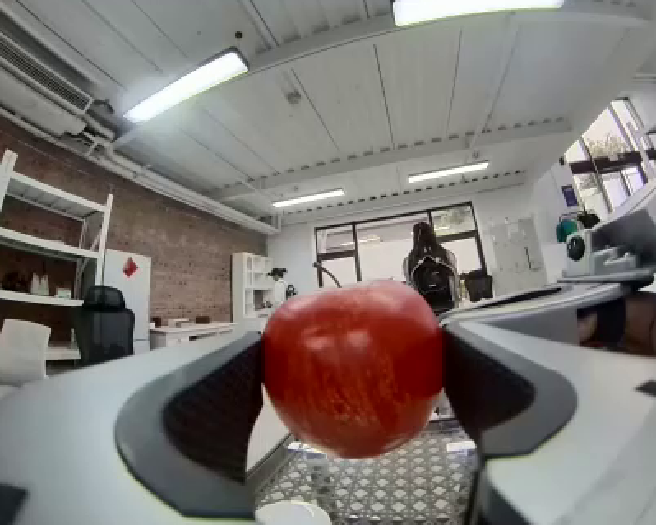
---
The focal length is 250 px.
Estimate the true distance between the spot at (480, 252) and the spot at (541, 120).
2.41 metres

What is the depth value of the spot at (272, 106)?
1.97 metres

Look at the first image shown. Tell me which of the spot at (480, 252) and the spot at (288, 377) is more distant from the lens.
The spot at (480, 252)

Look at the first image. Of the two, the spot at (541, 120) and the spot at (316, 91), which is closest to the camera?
The spot at (316, 91)

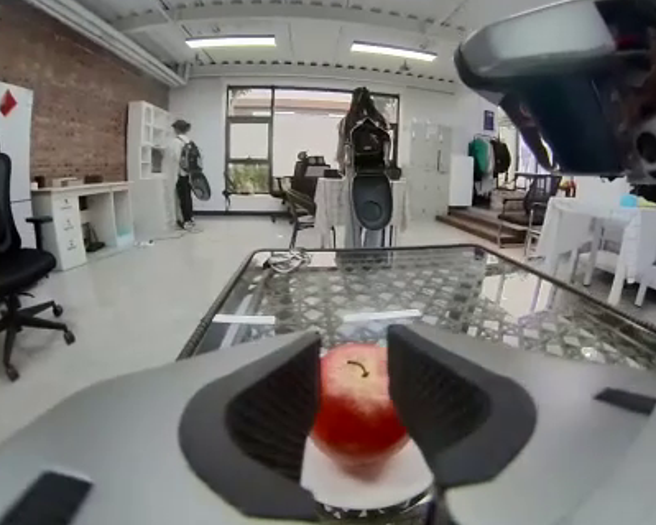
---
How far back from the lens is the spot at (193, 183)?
3.10 metres

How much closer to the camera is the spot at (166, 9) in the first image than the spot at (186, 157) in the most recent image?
2.07 metres

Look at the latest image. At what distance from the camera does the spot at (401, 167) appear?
4.00 metres

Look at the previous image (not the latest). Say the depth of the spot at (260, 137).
2.44 metres

